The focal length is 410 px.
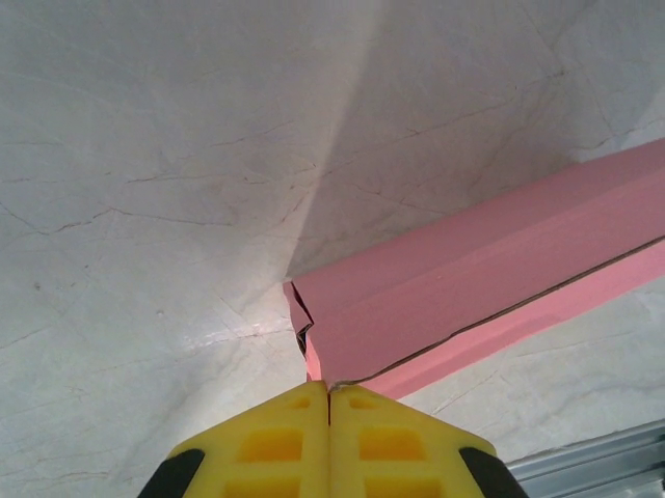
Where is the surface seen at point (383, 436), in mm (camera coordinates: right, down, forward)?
(10, 33, 71)

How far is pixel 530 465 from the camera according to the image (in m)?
0.318

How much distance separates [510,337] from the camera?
0.374 ft

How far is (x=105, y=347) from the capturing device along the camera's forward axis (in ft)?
0.728

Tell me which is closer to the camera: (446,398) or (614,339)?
(446,398)

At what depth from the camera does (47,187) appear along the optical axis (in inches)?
7.68

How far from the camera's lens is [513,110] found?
23.7 cm

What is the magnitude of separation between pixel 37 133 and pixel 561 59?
28.1cm

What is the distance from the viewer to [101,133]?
19.4cm

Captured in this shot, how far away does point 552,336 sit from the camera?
0.290 m

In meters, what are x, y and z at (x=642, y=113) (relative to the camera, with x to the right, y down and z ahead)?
(0.201, -0.087, 0.257)

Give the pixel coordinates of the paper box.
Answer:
[488,281]

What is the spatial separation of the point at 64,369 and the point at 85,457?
5.8 cm

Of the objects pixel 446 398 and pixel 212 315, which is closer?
pixel 212 315

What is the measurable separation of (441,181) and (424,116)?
0.038 m

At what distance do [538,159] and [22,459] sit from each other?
350 mm

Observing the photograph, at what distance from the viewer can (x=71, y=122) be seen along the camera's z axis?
19.0 centimetres
